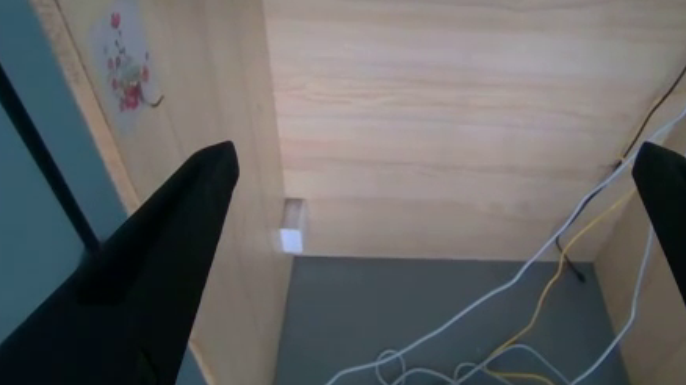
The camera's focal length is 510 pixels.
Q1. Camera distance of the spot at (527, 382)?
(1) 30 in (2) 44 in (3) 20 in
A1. 2

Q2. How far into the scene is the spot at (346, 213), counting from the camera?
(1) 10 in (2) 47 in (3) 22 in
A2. 2

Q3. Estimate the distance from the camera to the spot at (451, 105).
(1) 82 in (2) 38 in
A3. 2

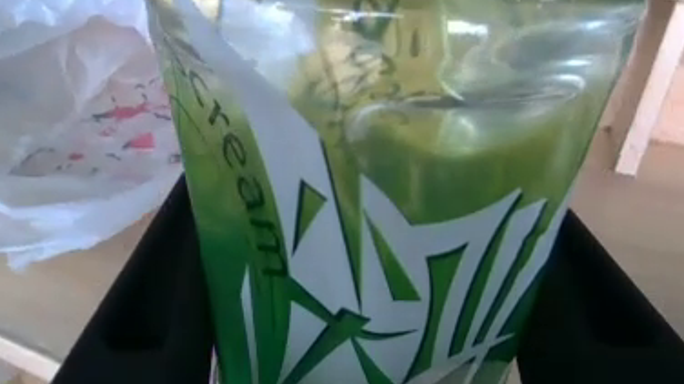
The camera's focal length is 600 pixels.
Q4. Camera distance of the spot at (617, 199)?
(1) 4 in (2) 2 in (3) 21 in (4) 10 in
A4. 3

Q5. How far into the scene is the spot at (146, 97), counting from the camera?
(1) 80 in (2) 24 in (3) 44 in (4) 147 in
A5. 2

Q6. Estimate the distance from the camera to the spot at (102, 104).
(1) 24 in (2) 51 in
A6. 1

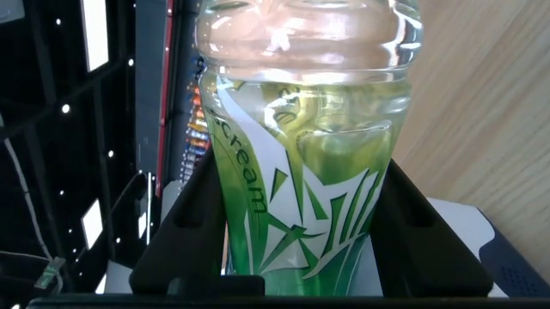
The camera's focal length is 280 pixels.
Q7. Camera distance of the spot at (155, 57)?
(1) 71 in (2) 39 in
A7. 1

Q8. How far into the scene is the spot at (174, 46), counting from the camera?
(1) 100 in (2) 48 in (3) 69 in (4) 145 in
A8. 3

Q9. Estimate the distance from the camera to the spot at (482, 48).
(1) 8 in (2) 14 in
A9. 1

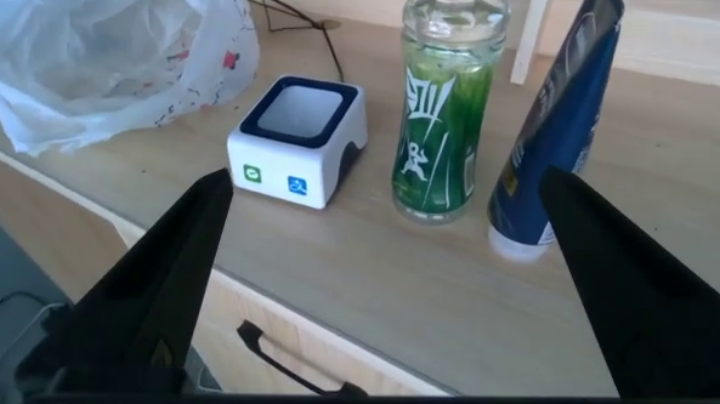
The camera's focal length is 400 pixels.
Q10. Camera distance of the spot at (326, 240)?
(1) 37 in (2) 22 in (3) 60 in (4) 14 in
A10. 4

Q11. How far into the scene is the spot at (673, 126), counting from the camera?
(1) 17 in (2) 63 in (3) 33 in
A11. 1

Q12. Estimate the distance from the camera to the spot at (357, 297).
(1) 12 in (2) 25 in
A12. 1

